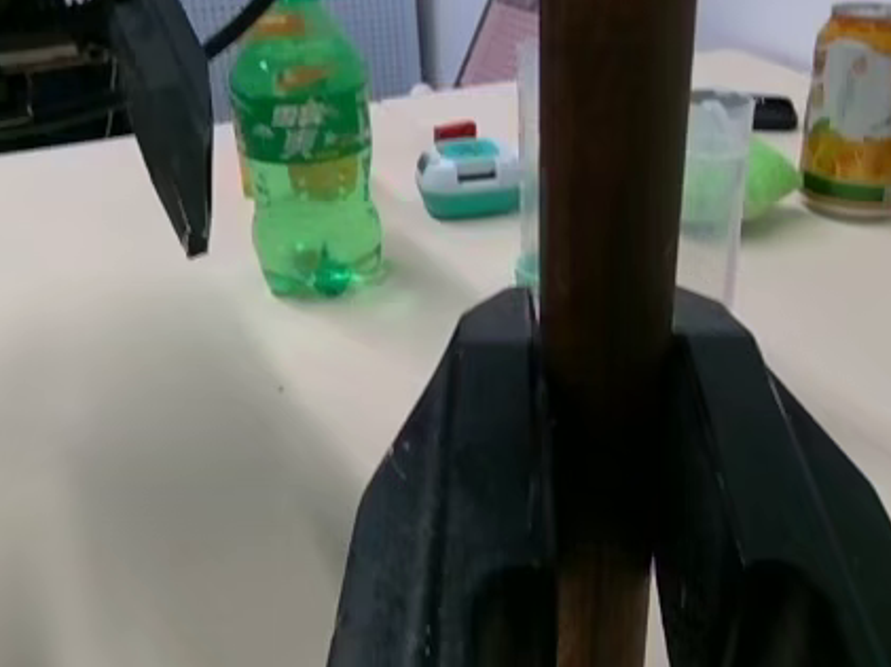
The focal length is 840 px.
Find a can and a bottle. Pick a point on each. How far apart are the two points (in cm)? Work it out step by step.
Can: pixel (877, 53), depth ≈ 44.0 cm
Bottle: pixel (299, 77), depth ≈ 36.1 cm
Offset in the image plane ≈ 28.8 cm
Depth offset = 44.0 - 36.1 = 7.9 cm
Total distance = √(offset in the image plane² + depth offset²) = √(28.8² + 7.9²) = 29.9 cm
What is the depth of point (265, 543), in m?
0.254
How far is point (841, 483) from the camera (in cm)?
6.4
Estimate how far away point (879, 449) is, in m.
0.293
